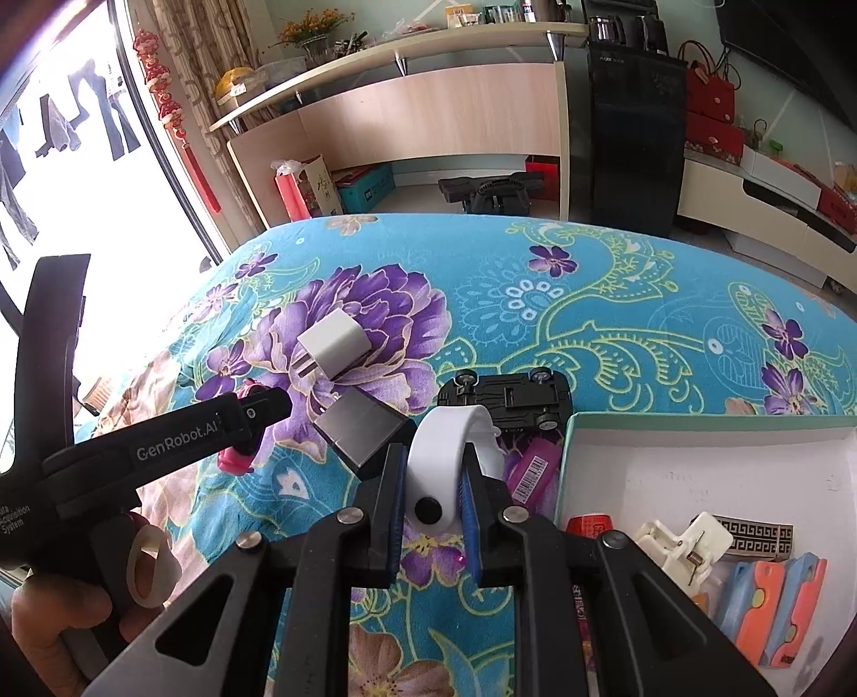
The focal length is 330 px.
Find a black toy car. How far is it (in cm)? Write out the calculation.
Pixel: (534, 400)
Edges: (437, 398), (571, 398)
Size in pixels = 571 - 437 = 134 px
Physical size ~ 7.5 cm
Depth = focal length * physical size / size in pixels = 330 * 7.5 / 134 = 18.5 cm
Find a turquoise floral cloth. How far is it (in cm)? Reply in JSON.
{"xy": [647, 323], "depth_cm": 20.4}
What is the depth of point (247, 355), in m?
0.272
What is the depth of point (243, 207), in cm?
119.7
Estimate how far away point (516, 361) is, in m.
0.212
